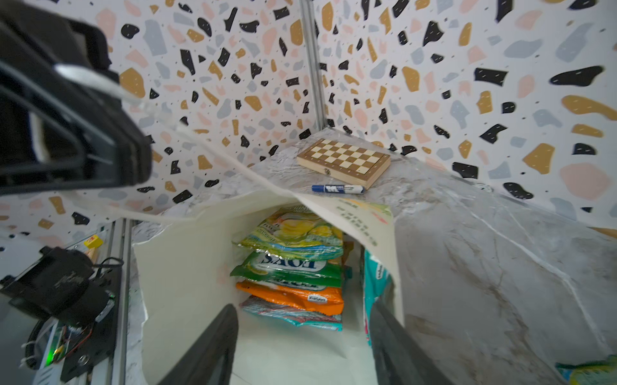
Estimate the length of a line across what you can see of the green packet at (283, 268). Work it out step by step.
True span: about 13.2 cm
Edge pixels: (238, 265), (341, 272)
Apparent span = sqrt((341 - 238)^2 + (272 - 265)^2) = 103 px
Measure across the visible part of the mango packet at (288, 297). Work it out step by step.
True span: about 11.2 cm
Edge pixels: (251, 294), (343, 302)
Apparent span = sqrt((343 - 251)^2 + (302 - 294)^2) = 92 px
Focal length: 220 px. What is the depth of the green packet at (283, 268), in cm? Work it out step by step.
Distance from the camera = focal length * true span / apparent span = 220 * 13.2 / 103 = 28.2 cm
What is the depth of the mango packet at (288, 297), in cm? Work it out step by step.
Distance from the camera = focal length * true span / apparent span = 220 * 11.2 / 92 = 26.8 cm
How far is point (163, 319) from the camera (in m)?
0.18
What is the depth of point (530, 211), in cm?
40.1
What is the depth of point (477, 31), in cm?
39.0
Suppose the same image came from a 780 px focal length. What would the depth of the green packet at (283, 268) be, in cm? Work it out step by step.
Distance from the camera = focal length * true span / apparent span = 780 * 13.2 / 103 = 100.0 cm
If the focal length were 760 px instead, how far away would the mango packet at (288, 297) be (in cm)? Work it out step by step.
Distance from the camera = focal length * true span / apparent span = 760 * 11.2 / 92 = 92.5 cm
